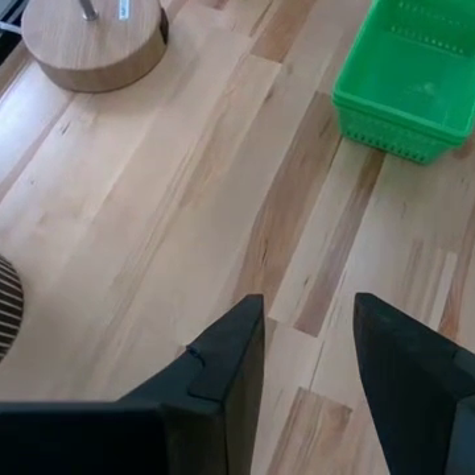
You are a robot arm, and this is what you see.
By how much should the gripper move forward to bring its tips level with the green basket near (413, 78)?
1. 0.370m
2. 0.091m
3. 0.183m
1. 0.370m
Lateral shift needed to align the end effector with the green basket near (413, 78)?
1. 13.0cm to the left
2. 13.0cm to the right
2. 13.0cm to the right
